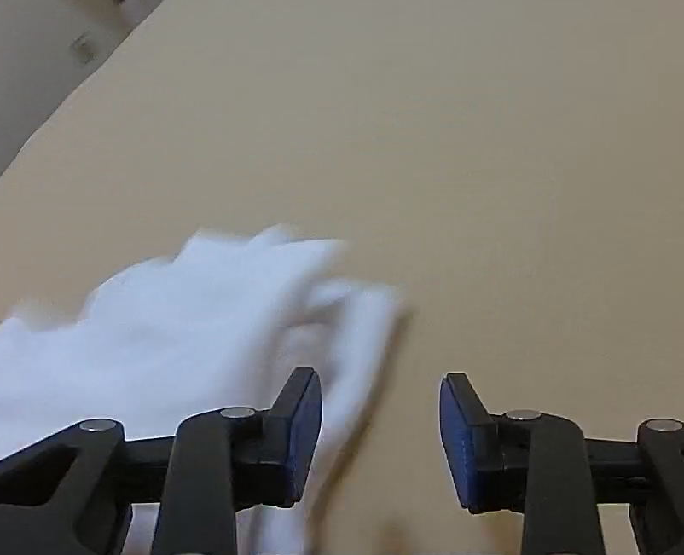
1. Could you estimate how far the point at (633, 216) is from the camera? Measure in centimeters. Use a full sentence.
The camera sees the point at (633, 216) at a depth of 26.6cm.
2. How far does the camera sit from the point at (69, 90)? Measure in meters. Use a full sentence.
The depth of the point at (69, 90) is 1.897m.
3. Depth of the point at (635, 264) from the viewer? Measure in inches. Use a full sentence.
The range from the camera to the point at (635, 264) is 9.7in.
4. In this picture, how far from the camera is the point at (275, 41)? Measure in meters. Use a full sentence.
The point at (275, 41) sits 0.648m from the camera.
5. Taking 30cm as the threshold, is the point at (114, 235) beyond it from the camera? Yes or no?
Yes
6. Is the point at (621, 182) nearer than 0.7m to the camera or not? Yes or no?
Yes
